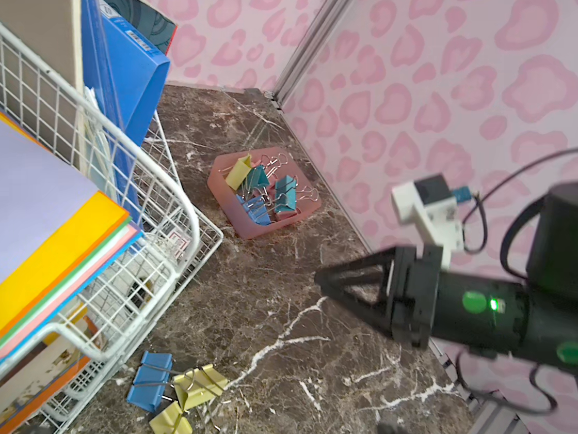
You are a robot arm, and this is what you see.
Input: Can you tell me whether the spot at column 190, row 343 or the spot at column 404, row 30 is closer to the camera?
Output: spot at column 190, row 343
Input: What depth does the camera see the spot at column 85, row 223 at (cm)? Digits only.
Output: 15.9
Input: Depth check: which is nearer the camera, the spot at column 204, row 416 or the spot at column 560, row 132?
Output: spot at column 204, row 416
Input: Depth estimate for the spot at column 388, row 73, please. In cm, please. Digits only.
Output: 76.3
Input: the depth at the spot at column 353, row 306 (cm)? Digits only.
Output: 32.8
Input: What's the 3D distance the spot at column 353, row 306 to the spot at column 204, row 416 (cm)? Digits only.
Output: 18.7
